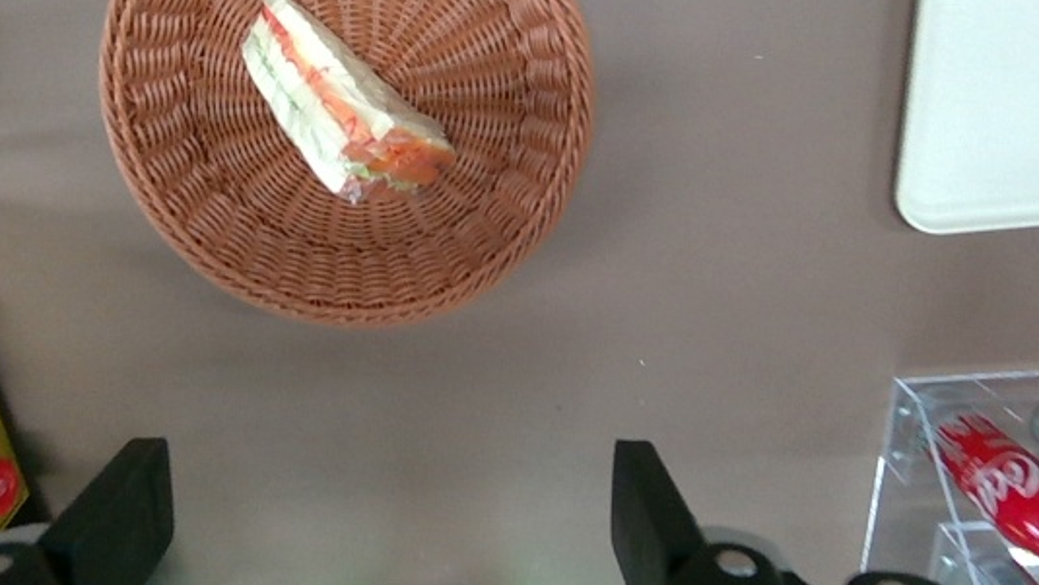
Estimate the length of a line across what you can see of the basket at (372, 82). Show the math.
Real size: about 28.8 cm
Opposite edges: (101, 82), (591, 82)
Apparent size = 591 - 101 = 490 px
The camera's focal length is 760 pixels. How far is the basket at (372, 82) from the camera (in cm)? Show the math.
Distance = focal length * real size / apparent size = 760 * 28.8 / 490 = 44.7 cm
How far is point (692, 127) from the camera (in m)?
0.51
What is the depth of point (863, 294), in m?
0.55
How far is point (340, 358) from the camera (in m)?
0.57
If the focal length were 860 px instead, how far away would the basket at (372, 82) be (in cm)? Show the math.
Distance = focal length * real size / apparent size = 860 * 28.8 / 490 = 50.5 cm
